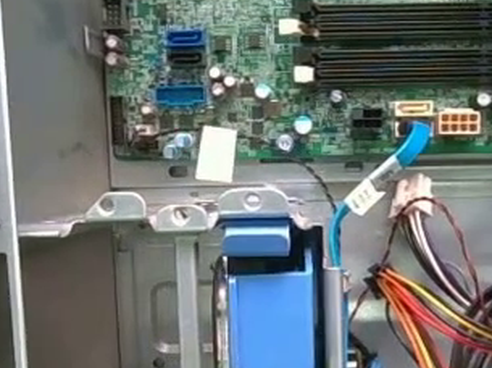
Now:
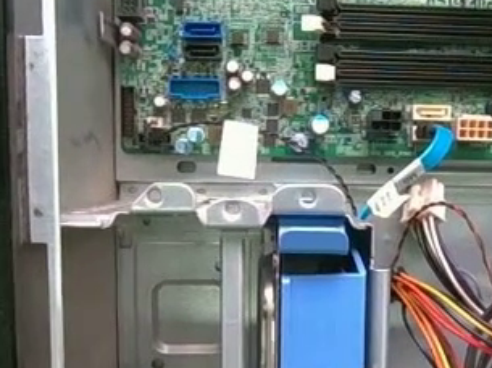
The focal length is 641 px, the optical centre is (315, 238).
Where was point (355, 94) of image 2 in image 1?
[336, 94]
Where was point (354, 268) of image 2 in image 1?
[302, 267]
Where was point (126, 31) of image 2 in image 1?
[112, 43]
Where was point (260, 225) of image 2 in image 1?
[209, 228]
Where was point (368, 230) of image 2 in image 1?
[316, 229]
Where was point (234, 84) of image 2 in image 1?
[217, 90]
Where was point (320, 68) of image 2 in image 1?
[299, 70]
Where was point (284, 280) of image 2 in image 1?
[231, 280]
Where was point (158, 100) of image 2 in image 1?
[145, 109]
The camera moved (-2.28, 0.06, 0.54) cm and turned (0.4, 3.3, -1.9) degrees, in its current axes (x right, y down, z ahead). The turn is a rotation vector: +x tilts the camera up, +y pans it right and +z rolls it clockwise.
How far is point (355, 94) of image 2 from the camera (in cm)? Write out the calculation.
In image 1: (336, 94)
Lens distortion: small
With the camera's turn undone = (336, 94) rotated by (-0.4, -3.3, 1.9) degrees = (304, 99)
Parallax in x = 304 - 355 = -51 px
Pixels from centre = 304 - 315 = -11 px
Depth = (focal length * move right - pixels from centre * move ahead) / parallax = (641 * (-2.28) - (-11) * 0.54) / (-51) = (-1461.48 - (-5.94)) / (-51) = -1455.54 / (-51) = 28.5 cm
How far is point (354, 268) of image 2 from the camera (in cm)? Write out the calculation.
In image 1: (302, 267)
Lens distortion: small
With the camera's turn undone = (302, 267) rotated by (-0.4, -3.3, 1.9) degrees = (264, 271)
Parallax in x = 264 - 354 = -90 px
Pixels from centre = 264 - 315 = -51 px
Depth = (focal length * move right - pixels from centre * move ahead) / parallax = (641 * (-2.28) - (-51) * 0.54) / (-90) = (-1461.48 - (-27.54)) / (-90) = -1433.94 / (-90) = 15.9 cm
